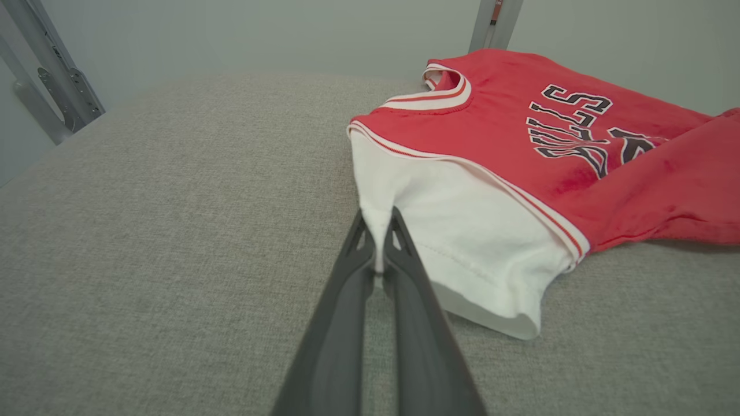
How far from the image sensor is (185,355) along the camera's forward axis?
0.12 m

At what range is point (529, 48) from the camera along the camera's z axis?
1.930 ft

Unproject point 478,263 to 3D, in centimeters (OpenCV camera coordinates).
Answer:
(5.4, 3.2, 13.9)

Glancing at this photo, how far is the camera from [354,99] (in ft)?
1.00

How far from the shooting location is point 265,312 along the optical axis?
0.459 ft

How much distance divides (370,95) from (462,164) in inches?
6.89

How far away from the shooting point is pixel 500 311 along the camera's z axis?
0.13 m

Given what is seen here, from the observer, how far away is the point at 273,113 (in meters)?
0.27

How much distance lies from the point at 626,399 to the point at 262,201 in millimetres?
218

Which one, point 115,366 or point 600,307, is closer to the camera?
point 115,366

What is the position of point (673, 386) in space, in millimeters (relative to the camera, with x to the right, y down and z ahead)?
(142, 88, 121)

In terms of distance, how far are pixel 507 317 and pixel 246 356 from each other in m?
0.12

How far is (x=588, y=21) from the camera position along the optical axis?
1.779 ft

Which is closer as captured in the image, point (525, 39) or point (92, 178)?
point (92, 178)

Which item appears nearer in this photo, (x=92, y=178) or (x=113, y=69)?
(x=92, y=178)

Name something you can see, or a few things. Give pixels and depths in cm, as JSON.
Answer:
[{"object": "white sleeve", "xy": [463, 231], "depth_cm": 14.3}]

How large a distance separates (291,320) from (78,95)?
100.2cm

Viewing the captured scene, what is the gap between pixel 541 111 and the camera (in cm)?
28.2
